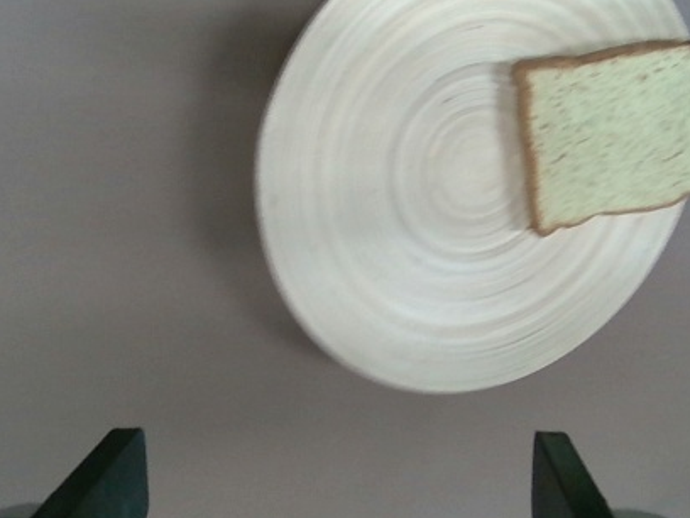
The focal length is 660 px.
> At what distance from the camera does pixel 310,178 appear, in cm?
About 37.8 centimeters
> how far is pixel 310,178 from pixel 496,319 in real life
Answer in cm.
About 17.7 centimeters
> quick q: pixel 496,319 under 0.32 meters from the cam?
No
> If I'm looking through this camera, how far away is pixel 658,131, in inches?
About 16.1 inches
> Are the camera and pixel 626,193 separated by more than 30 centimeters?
Yes
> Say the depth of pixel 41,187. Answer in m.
About 0.358 meters
